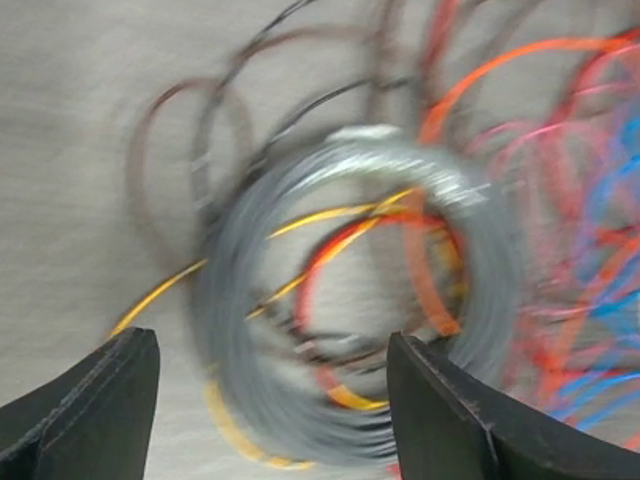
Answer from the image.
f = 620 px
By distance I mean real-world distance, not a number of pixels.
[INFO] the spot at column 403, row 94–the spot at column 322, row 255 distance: 6.4 cm
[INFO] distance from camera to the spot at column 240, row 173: 20.4 cm
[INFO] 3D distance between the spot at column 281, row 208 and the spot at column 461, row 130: 8.2 cm
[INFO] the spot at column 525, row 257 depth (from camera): 25.5 cm
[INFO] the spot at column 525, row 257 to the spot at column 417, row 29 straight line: 9.9 cm
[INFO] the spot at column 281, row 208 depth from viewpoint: 19.5 cm
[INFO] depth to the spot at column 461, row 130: 23.5 cm
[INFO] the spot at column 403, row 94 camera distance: 22.4 cm
